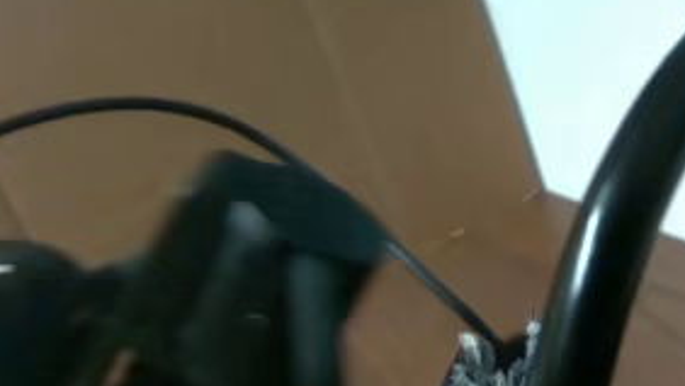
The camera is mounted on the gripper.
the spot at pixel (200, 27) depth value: 94.1 centimeters
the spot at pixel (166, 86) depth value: 94.5 centimeters
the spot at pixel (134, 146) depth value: 95.1 centimeters
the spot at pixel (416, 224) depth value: 106.7 centimeters
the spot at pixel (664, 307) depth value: 74.6 centimeters
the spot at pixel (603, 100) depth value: 87.2 centimeters
